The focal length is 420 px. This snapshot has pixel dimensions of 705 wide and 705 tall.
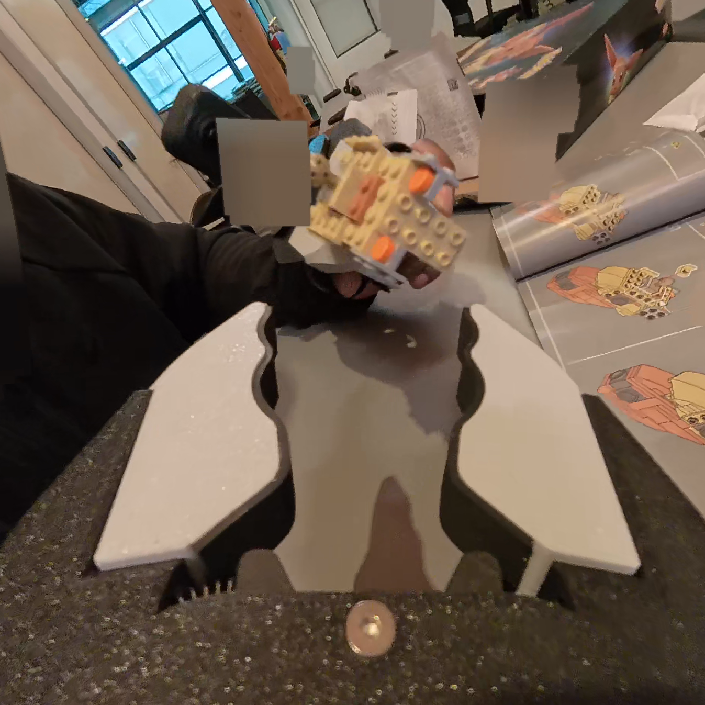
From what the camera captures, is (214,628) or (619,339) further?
(619,339)

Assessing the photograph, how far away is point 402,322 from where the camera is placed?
1.105ft

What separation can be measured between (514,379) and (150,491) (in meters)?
0.075

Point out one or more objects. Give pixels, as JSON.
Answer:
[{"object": "open instruction booklet", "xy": [683, 323]}]

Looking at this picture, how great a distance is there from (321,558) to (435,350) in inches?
5.84

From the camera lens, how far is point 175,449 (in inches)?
3.09

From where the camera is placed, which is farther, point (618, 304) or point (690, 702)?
point (618, 304)

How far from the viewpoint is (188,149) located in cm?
25.0

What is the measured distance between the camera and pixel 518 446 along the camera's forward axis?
7.8 centimetres

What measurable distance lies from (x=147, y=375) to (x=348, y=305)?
0.175m

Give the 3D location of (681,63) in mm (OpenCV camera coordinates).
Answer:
(343, -302, 415)

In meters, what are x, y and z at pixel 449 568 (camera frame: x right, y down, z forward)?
(0.043, 0.094, 0.186)

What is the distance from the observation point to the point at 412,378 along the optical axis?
28.4cm

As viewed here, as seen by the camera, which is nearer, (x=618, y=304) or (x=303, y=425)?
(x=618, y=304)

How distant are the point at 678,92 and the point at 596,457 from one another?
0.480 meters

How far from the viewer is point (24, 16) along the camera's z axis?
2.907 m

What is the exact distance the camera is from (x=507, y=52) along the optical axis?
1.627 ft

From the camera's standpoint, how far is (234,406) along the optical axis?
8.8 centimetres
